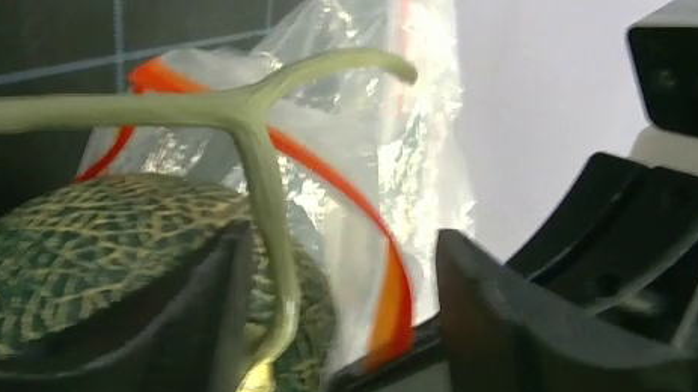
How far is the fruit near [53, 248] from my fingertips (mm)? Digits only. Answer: 66
